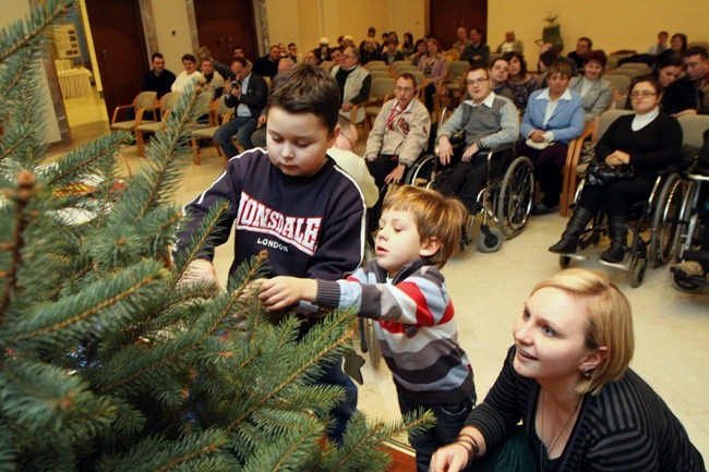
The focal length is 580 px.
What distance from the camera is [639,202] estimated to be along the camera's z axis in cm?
371

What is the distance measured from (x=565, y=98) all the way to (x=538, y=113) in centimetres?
25

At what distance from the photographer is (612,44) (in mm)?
11086

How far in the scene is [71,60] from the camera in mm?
14516

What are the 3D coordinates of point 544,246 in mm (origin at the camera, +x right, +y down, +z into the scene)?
(1435, 82, 4355)

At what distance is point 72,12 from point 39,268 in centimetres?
27

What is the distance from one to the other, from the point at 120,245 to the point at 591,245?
4.24 m

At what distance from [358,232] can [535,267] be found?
2.82 meters

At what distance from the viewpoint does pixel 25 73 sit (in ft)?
2.29

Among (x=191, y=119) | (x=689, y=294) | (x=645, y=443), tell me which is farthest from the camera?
(x=689, y=294)

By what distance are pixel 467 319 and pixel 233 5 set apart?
1055cm

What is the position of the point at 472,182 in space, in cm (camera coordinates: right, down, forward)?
(86, -39, 421)

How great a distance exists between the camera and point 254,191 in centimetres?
153

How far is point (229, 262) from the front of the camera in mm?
4328

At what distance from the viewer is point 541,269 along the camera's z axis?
3980 millimetres

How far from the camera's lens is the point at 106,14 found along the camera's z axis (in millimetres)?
10023

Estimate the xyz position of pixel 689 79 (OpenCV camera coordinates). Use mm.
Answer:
(3034, -1421, 5227)

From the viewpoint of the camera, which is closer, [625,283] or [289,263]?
[289,263]

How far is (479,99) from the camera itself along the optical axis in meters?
4.55

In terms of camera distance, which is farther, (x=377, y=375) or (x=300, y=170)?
(x=377, y=375)

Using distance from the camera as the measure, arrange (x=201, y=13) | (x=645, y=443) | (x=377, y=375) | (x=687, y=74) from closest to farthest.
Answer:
(x=645, y=443) < (x=377, y=375) < (x=687, y=74) < (x=201, y=13)

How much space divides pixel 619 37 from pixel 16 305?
1235cm
